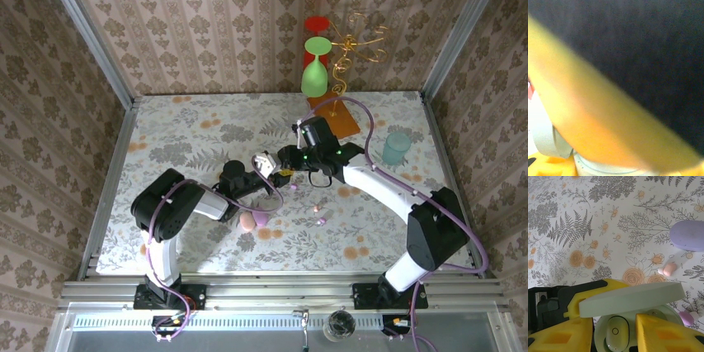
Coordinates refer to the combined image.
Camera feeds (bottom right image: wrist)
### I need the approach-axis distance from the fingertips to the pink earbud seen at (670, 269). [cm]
~12.7 centimetres

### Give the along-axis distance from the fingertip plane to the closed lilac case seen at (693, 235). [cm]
~12.8 centimetres

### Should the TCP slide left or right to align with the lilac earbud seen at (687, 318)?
right

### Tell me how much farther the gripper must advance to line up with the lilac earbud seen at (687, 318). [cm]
~7.9 centimetres

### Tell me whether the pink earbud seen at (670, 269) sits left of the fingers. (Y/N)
N

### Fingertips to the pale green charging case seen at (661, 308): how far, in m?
~0.031 metres

